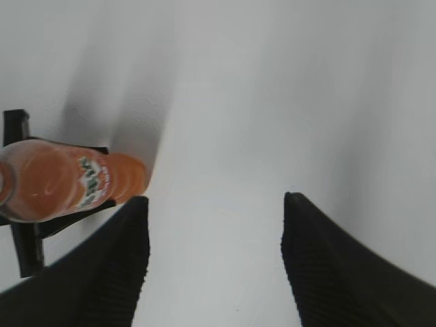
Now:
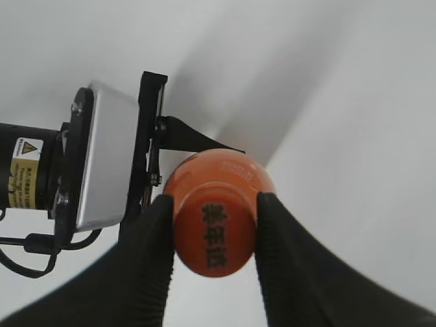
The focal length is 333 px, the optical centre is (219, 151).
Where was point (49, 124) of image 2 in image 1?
out of view
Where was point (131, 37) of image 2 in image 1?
[28, 83]
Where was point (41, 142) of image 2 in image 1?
out of view
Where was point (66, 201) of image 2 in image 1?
out of view
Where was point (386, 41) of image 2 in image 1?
[225, 23]
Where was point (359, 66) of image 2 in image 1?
[209, 49]
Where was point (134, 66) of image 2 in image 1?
[36, 105]
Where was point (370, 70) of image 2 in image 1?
[219, 49]
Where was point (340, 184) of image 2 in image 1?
[223, 148]
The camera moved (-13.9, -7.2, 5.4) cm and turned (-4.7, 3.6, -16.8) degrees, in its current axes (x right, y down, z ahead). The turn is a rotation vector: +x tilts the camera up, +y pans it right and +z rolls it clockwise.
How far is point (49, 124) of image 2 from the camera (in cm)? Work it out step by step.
Same point in image 1: out of view, so can't triangulate
Depth ≈ 35.6 cm
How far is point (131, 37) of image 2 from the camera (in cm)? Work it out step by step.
Same point in image 1: (28, 83)
Lens distortion: small
Corrected for the turn = (28, 83) rotated by (4.7, -3.6, 16.8) degrees = (28, -8)
Disparity in x = 28 - 131 = -103 px
Pixels from centre = 28 - 219 = -191 px
Depth = (focal length · move right - pixels from centre · move ahead) / disparity = (333 · (-13.9) - (-191) · 5.4) / (-103) = (-4628.7 - (-1031.4)) / (-103) = -3597.3 / (-103) = 34.9 cm
